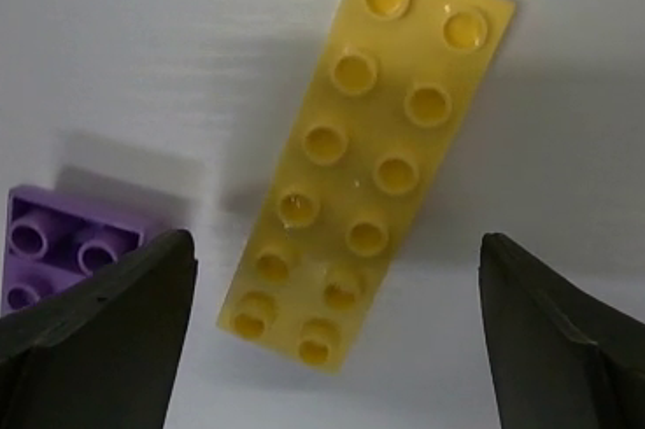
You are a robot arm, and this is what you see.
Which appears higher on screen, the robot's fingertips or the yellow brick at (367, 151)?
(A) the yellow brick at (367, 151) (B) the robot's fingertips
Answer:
(A) the yellow brick at (367, 151)
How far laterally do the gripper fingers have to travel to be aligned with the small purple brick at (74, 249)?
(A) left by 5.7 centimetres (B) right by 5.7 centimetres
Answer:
(A) left by 5.7 centimetres
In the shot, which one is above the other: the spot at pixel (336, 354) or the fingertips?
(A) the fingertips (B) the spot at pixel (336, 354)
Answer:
(A) the fingertips
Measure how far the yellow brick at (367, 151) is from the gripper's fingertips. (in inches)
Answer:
0.9 inches
